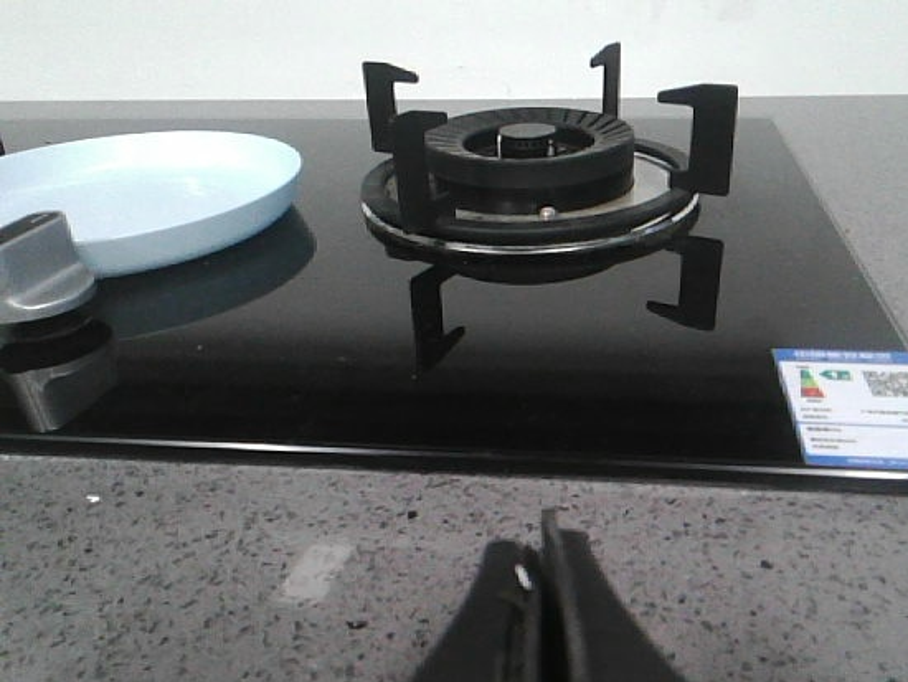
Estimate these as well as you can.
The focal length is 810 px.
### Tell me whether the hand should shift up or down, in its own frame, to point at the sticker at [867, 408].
Go down.

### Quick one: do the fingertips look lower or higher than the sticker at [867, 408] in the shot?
The fingertips are lower in the shot.

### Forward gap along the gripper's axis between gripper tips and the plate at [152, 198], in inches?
Something like 13 inches.

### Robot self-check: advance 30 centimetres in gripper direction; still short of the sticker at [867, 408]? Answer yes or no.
no

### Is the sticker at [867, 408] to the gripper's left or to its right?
I'd say right.

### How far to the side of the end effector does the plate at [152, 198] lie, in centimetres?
Approximately 20 centimetres to the left.

